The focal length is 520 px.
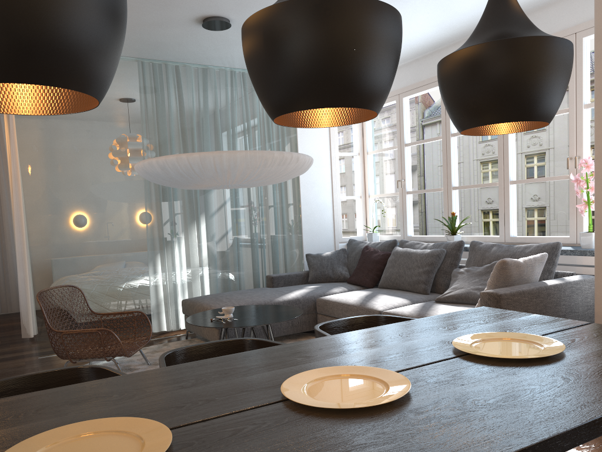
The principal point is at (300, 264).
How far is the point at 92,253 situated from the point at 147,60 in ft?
6.47

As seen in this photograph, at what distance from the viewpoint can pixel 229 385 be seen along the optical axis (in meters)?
1.53

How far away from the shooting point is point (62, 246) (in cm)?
482

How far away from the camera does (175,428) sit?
4.07 feet

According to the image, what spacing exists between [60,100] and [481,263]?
143 inches

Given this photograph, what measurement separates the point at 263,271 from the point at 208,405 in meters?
4.52

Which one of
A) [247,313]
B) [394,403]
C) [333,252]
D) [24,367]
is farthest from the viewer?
[333,252]

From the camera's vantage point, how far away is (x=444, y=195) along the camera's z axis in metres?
5.39

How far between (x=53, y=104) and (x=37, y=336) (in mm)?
4167

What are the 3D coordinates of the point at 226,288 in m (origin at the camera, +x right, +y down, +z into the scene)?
(-0.82, 0.26, 5.66)

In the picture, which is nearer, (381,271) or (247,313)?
(247,313)

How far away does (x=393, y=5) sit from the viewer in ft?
13.5

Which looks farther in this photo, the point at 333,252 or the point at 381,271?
the point at 333,252

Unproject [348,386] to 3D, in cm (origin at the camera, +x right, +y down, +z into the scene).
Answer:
(13, 34, 145)

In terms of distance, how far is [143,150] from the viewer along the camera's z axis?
5.14 meters

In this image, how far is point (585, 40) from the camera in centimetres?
1765

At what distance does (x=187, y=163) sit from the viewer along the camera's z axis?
3683mm

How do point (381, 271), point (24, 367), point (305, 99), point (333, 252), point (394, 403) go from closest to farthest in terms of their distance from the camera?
point (305, 99) → point (394, 403) → point (24, 367) → point (381, 271) → point (333, 252)

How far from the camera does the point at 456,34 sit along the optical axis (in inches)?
192

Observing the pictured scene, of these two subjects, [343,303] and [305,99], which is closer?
[305,99]

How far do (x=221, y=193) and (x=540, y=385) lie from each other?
4577 mm

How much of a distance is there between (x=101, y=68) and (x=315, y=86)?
18.3 inches

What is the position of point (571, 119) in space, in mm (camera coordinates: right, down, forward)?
(2157, -1160, 4151)
